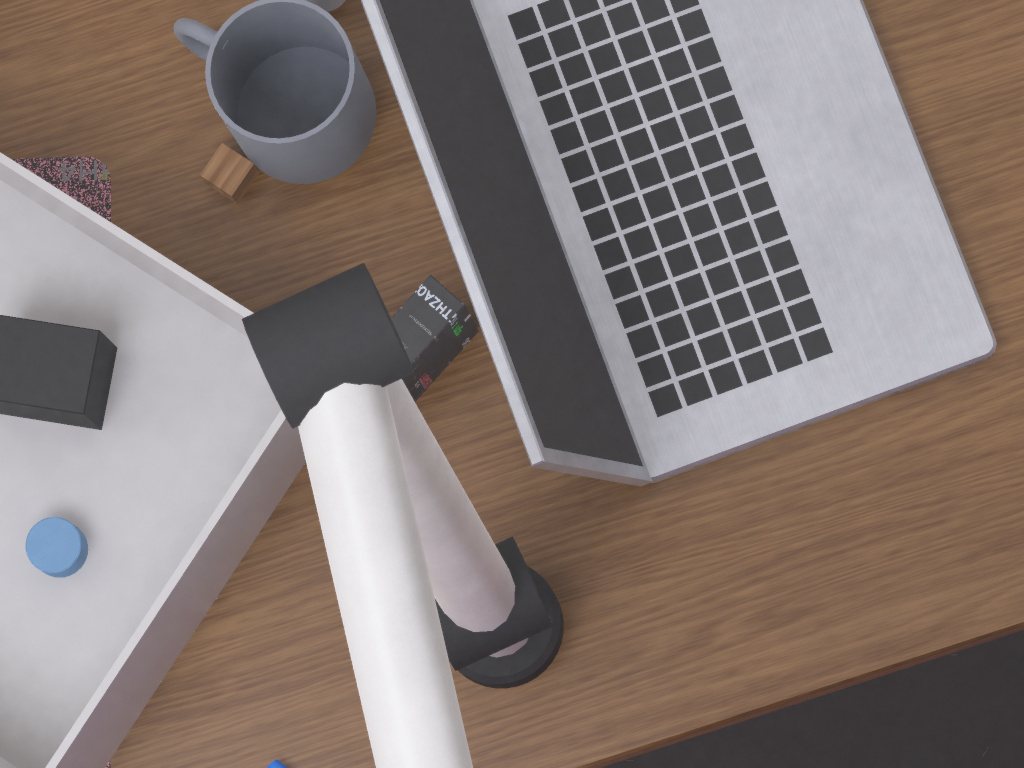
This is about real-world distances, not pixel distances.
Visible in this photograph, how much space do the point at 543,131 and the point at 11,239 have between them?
33.0cm

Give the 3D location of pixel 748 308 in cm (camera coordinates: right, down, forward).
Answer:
(14.1, -4.5, 246.1)

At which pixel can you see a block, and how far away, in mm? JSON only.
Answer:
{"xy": [229, 173], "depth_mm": 2490}

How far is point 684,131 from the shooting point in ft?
8.14

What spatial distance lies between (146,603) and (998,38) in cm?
61.3

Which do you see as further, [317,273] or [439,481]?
[317,273]

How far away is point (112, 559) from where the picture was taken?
8.121ft

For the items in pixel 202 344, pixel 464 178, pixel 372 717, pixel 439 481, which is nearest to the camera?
pixel 372 717

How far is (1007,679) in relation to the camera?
3.34 meters

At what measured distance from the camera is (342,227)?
2502 mm

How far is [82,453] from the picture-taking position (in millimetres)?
2488

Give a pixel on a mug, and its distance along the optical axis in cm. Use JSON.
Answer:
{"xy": [287, 88], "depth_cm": 251.6}

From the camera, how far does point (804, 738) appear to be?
334.3cm

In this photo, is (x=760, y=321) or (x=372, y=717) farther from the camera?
(x=760, y=321)

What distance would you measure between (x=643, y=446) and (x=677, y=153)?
179 millimetres

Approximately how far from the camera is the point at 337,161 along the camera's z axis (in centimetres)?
248.1

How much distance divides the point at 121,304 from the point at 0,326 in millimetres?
88

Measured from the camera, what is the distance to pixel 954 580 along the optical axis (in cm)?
243.5

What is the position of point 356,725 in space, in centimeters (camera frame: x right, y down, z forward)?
(-9.2, 20.2, 245.0)
